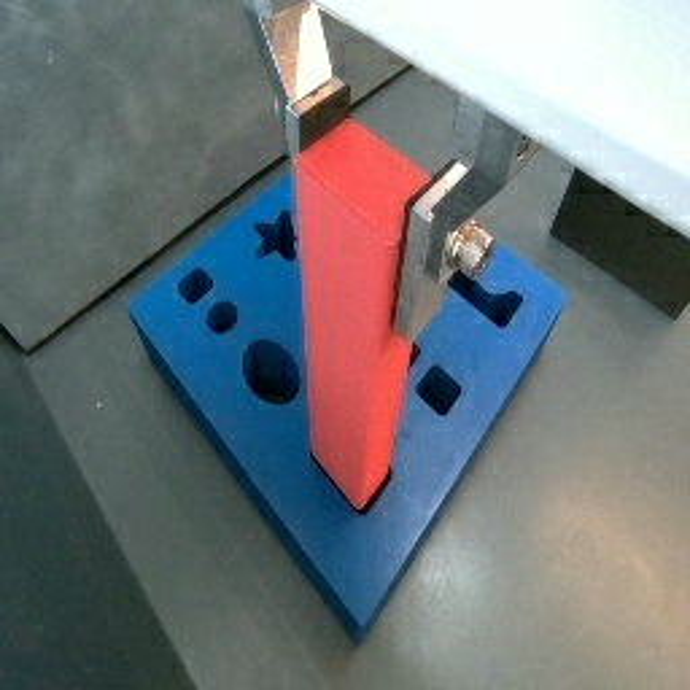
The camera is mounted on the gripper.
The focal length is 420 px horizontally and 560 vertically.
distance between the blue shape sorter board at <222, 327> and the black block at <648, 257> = 13.8 in.
